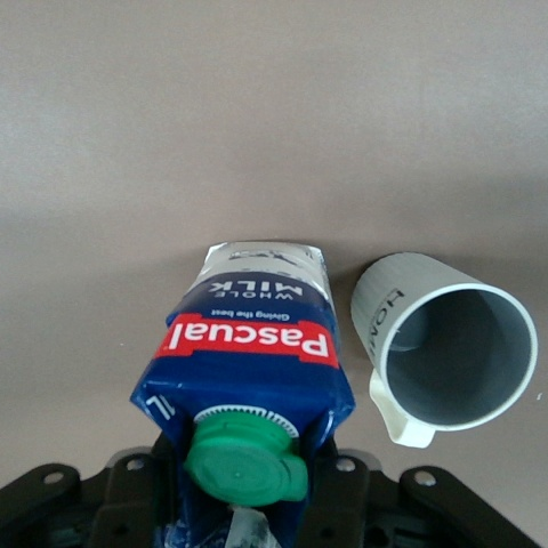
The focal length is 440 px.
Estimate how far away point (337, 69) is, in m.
0.28
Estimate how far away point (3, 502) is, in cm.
9.9
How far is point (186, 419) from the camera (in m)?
0.13
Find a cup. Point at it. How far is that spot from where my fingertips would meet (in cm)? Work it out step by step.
Where the fingertips would meet: pixel (249, 446), depth ≈ 16.4 cm
Cup: pixel (450, 341), depth ≈ 29.9 cm
Ahead = object depth − fingertip depth = 29.9 − 16.4 = 13.5 cm
Right of the fingertips ≈ 12.7 cm
Down from the fingertips ≈ -1.9 cm
Distance = √(ahead² + right² + down²) = √(13.5² + 12.7² + (-1.9)²) = 18.6 cm
